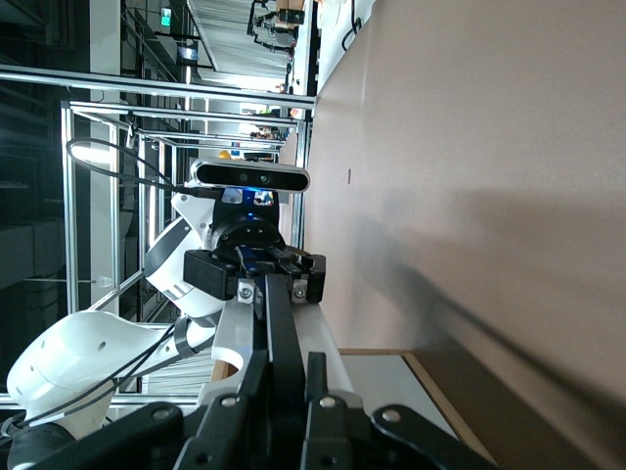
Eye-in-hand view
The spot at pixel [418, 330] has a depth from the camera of 39.7 cm.
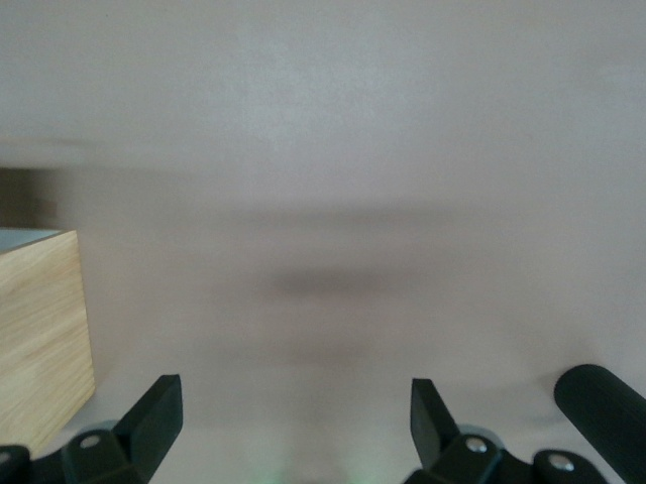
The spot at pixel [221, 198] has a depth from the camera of 52.0 cm.
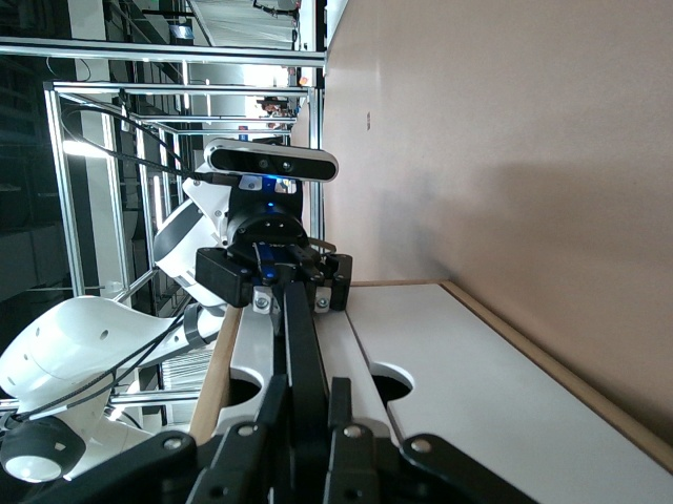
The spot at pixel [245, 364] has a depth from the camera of 21.9 cm.
